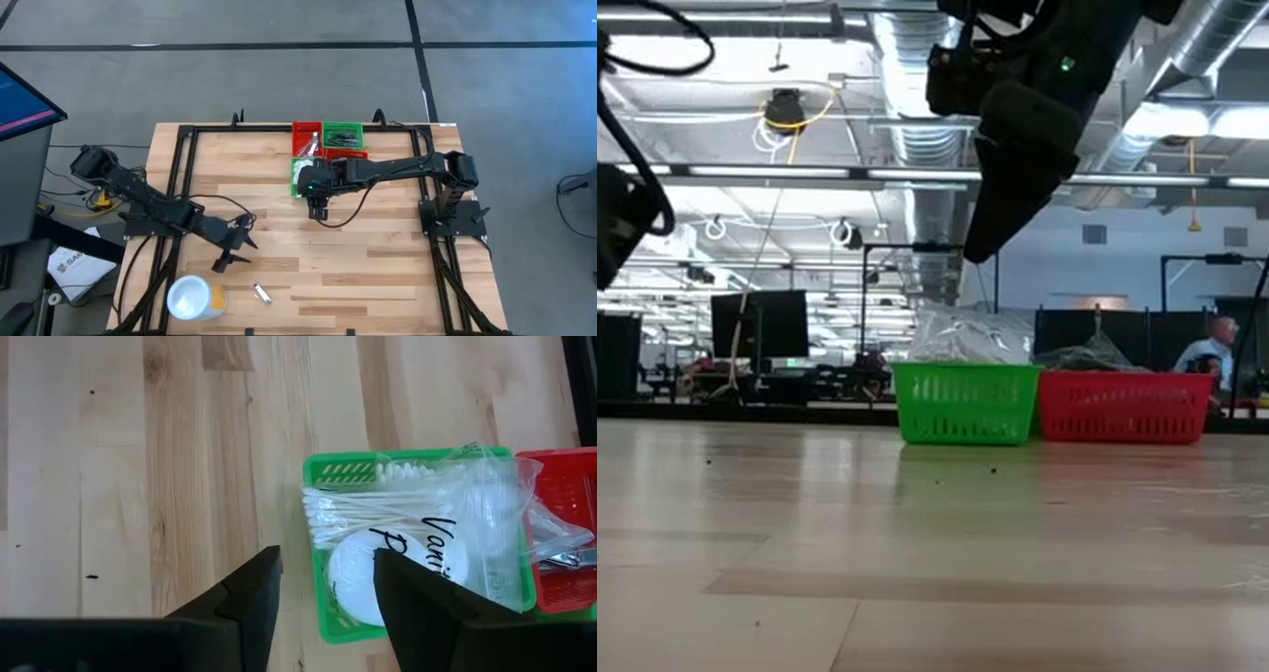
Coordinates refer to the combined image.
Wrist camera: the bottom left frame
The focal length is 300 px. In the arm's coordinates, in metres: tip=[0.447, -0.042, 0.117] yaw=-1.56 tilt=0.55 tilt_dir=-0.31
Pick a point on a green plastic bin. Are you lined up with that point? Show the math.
Green plastic bin: pixel (321, 615)
Going straight down, the gripper lands at: (281, 554)
Offset right in the picture ≈ 0.017 m
Offset up in the picture ≈ -0.034 m
Picture right, in the arm's axes = (cos(yaw), sin(yaw)) = (cos(-1.56), sin(-1.56)) = (0.011, -1.000)
Picture up, in the arm's axes = (-sin(yaw), cos(yaw)) = (1.000, 0.011)
Move = offset right × picture right + offset up × picture up = 0.017 × (0.011, -1.000) + (-0.034) × (1.000, 0.011) = (-0.034, -0.017) m
Target = tip + move = (0.447, -0.042) + (-0.034, -0.017) = (0.413, -0.059) m
Distance to move = √((-0.034)² + (-0.017)²) = 0.038 m
Lined up (within 0.02 m)? 0.038 ≥ 0.02, so no
